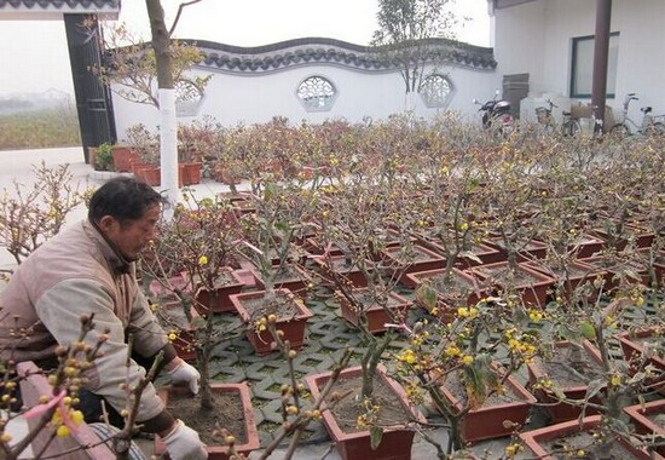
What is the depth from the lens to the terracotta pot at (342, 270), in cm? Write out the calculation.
Opposite edges: (314, 261), (364, 275)
True size across the view: about 32.0 cm
Size in the image = sqrt((364 - 314)^2 + (275 - 261)^2) = 52 px
Focal length: about 600 px
Distance from the camera = focal length * true size / size in the image = 600 * 32.0 / 52 = 369.2 cm
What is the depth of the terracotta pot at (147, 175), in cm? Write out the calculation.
Opposite edges: (133, 174), (160, 174)
True size across the view: about 33.0 cm
Size in the image = 160 - 133 = 27 px
Distance from the camera = focal length * true size / size in the image = 600 * 33.0 / 27 = 733.3 cm
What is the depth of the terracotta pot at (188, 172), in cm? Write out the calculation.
Opposite edges: (178, 174), (201, 174)
True size across the view: about 29.5 cm
Size in the image = 201 - 178 = 23 px
Distance from the camera = focal length * true size / size in the image = 600 * 29.5 / 23 = 769.6 cm
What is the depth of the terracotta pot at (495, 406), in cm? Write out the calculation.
Opposite edges: (447, 401), (536, 401)
True size across the view: about 32.8 cm
Size in the image = 536 - 447 = 89 px
Distance from the camera = focal length * true size / size in the image = 600 * 32.8 / 89 = 221.1 cm
